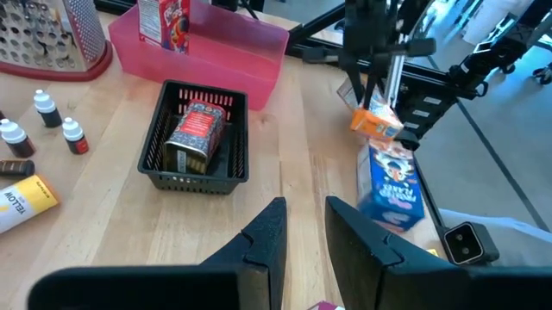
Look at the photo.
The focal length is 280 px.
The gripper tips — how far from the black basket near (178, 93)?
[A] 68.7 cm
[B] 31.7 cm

[B]

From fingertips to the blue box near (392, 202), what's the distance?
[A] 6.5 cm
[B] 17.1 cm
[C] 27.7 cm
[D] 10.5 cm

[C]

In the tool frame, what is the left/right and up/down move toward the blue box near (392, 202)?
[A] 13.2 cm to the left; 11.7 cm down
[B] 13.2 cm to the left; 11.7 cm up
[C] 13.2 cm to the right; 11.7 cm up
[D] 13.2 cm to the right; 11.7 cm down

[D]

